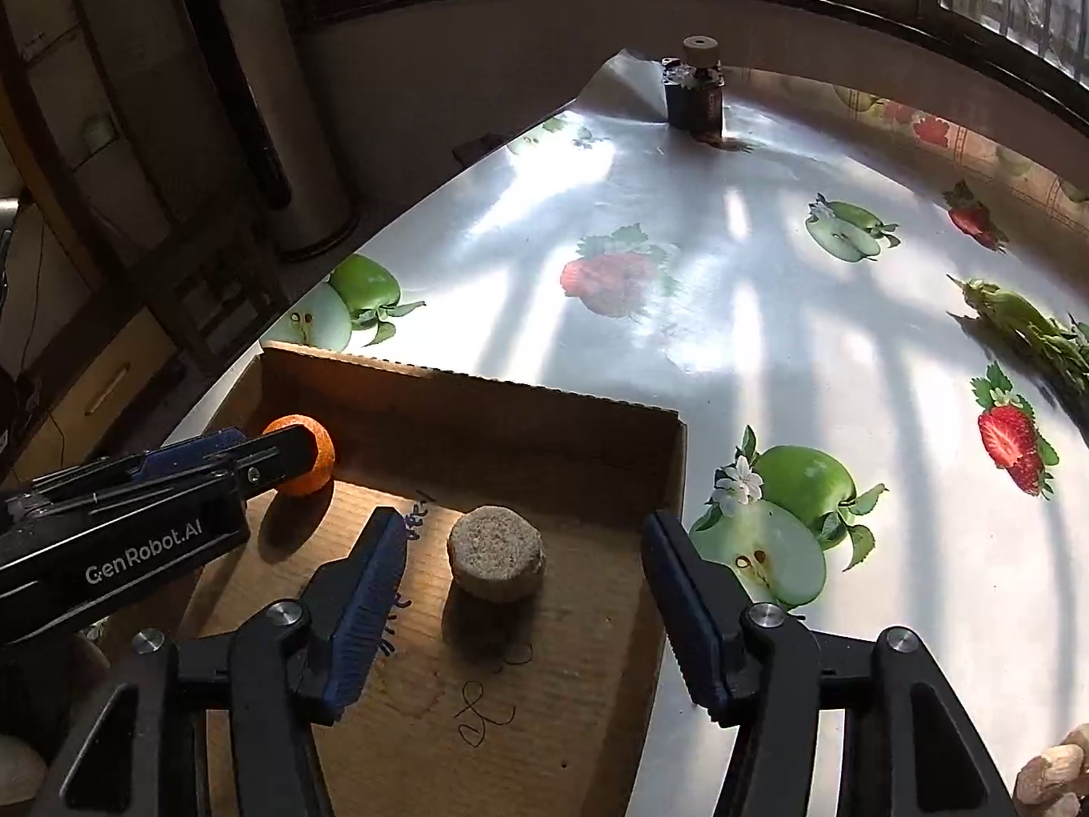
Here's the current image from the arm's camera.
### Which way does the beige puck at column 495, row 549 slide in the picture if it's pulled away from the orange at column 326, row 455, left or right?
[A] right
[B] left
[A]

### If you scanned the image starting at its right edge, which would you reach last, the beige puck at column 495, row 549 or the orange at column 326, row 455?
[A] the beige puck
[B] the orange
[B]

